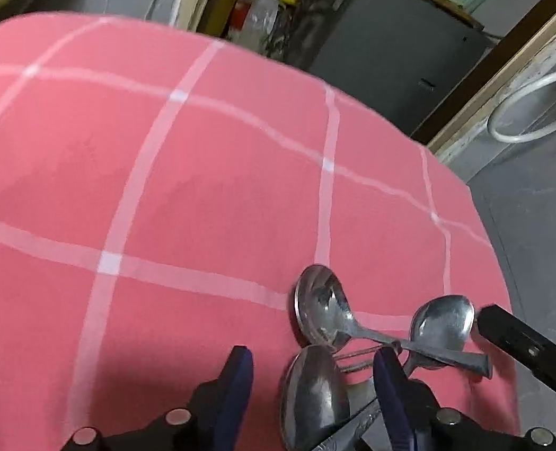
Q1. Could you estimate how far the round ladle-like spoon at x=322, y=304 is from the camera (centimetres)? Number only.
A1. 14.7

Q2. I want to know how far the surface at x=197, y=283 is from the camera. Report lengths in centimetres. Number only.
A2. 13.7

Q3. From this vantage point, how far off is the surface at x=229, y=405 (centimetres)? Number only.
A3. 8.3

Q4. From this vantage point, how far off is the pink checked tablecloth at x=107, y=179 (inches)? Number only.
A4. 5.6

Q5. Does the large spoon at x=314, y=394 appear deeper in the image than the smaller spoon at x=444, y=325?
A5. No

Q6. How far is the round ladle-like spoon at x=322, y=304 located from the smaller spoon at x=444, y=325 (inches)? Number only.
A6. 3.2

